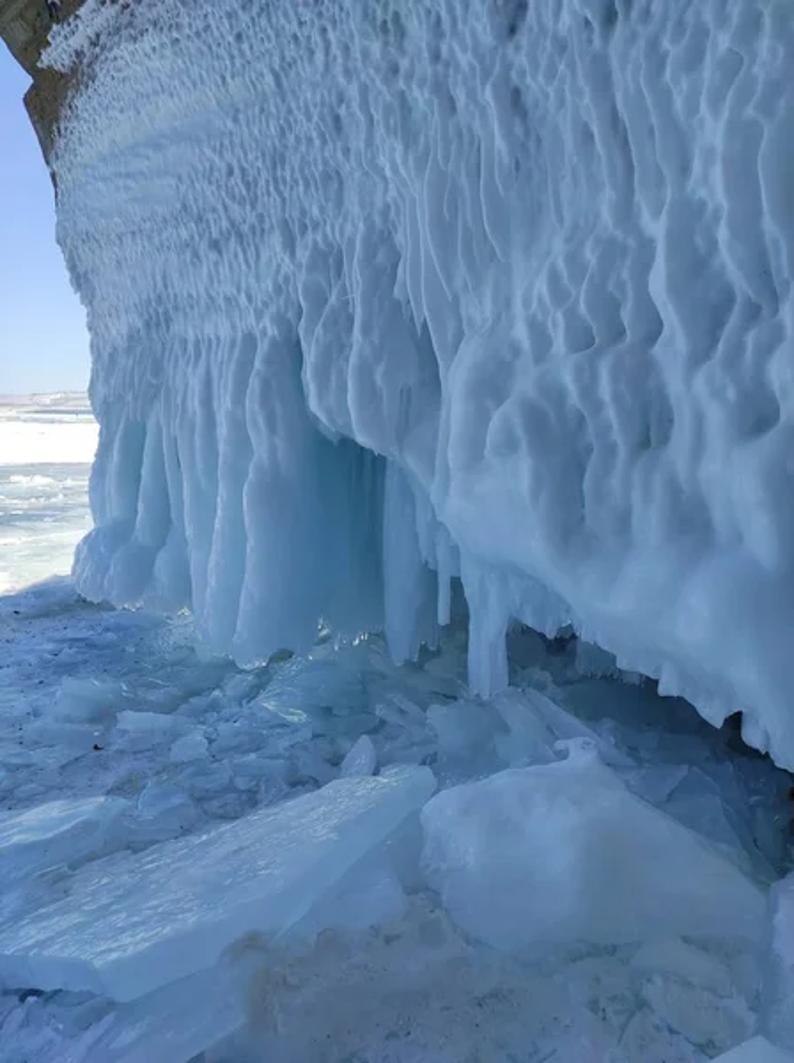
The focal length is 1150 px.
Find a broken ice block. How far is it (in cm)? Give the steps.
Pixel: (578, 863)
Opposite edges: (426, 831), (762, 899)
Apparent size = sqrt((762 - 426)^2 + (899 - 831)^2) = 343 px
True size ≈ 88.0 cm
Distance = focal length * true size / apparent size = 1150 * 88.0 / 343 = 295.0 cm
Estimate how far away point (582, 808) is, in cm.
302.6
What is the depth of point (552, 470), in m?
3.40
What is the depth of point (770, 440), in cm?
283.3
